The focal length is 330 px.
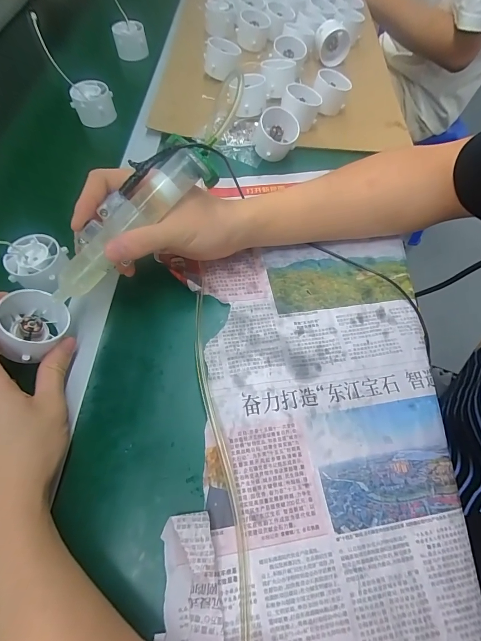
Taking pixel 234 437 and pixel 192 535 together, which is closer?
pixel 192 535

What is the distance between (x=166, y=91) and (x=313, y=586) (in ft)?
2.01

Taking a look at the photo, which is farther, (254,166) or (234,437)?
(254,166)

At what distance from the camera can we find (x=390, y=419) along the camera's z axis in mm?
279

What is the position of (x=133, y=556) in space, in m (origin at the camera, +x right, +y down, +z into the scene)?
(-0.073, 0.160, 0.226)

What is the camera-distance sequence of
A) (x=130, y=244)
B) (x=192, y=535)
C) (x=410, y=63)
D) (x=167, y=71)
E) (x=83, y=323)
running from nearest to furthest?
(x=192, y=535) < (x=130, y=244) < (x=83, y=323) < (x=167, y=71) < (x=410, y=63)

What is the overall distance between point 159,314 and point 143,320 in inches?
0.63

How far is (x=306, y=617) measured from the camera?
0.706ft

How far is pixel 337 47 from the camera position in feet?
1.79

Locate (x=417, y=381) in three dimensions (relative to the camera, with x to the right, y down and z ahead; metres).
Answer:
(0.158, 0.054, 0.296)

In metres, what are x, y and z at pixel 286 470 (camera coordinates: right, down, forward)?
(0.036, 0.116, 0.256)

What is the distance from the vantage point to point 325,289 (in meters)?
0.34

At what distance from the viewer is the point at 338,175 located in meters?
0.34

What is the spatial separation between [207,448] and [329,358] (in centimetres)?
13.3

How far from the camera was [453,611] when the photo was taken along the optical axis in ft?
0.71

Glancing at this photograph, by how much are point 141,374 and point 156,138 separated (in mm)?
327

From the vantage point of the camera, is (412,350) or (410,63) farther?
(410,63)

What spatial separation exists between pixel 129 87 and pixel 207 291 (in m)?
0.49

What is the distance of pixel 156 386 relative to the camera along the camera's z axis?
28.5cm

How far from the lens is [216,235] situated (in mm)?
290

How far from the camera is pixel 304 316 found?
12.68 inches

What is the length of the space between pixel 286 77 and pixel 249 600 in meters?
0.58

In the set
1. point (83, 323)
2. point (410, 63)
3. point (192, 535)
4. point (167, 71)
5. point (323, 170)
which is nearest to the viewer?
point (192, 535)
